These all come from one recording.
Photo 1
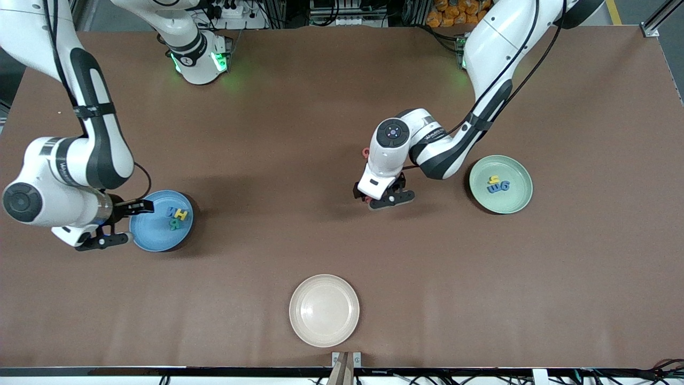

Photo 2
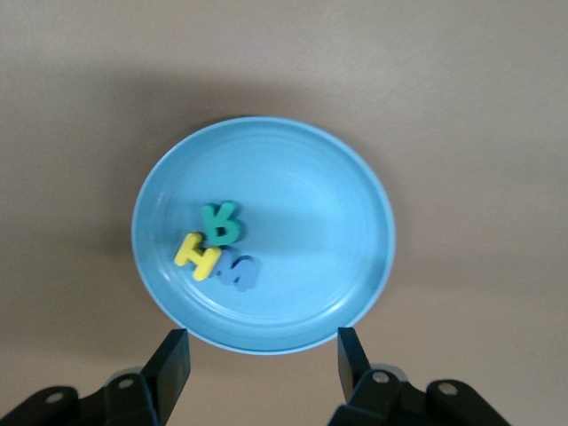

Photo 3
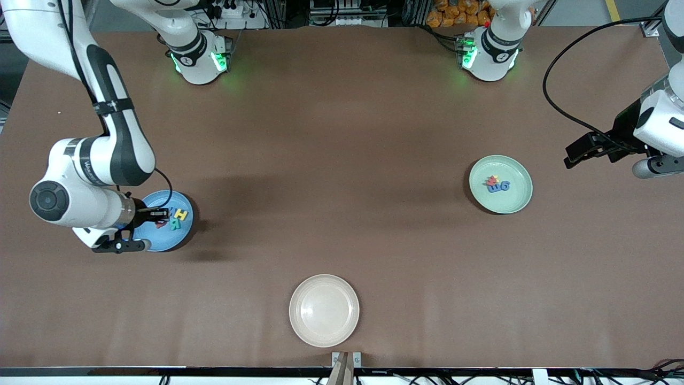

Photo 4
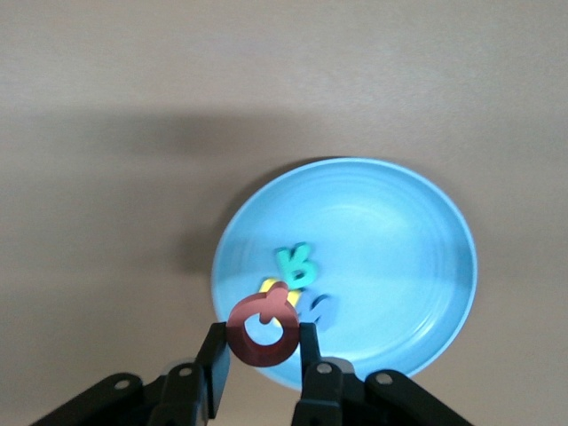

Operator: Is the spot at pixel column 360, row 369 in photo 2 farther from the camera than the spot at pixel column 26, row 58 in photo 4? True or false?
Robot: False.
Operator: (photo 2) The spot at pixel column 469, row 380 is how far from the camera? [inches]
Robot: ~13.0 inches.
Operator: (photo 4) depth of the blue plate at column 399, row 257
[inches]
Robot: ~10.6 inches.
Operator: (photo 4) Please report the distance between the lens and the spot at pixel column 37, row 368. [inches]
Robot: ~12.2 inches.
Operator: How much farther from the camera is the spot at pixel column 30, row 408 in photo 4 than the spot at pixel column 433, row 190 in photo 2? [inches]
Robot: 2.2 inches.
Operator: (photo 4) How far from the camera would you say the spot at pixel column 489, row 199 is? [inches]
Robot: ~10.3 inches.
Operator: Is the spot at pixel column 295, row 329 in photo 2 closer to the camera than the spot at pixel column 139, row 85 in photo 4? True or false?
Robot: False.
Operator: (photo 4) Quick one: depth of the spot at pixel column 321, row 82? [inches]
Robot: ~9.4 inches.
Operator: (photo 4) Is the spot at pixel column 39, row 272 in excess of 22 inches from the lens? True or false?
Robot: False.
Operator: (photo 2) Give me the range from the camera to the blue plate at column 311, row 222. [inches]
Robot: ~10.7 inches.
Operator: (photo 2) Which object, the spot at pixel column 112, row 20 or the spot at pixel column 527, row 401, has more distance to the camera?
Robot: The spot at pixel column 527, row 401.
